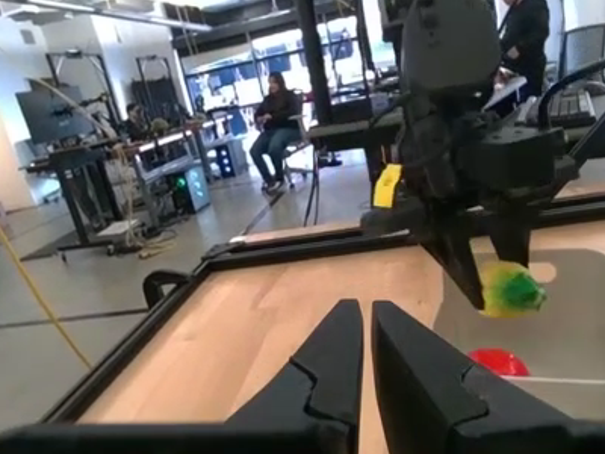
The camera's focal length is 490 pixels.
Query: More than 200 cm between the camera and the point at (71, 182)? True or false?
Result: True.
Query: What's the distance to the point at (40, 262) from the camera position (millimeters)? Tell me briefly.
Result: Relative to the camera, the point at (40, 262) sits at a depth of 4376 mm.
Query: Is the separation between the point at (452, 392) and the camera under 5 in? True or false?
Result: True.
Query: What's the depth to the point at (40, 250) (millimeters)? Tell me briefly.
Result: Along the camera's viewing axis, the point at (40, 250) is 4367 mm out.
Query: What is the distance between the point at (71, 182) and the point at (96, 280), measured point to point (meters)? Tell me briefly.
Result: The distance separating the point at (71, 182) and the point at (96, 280) is roughly 1.000 m.
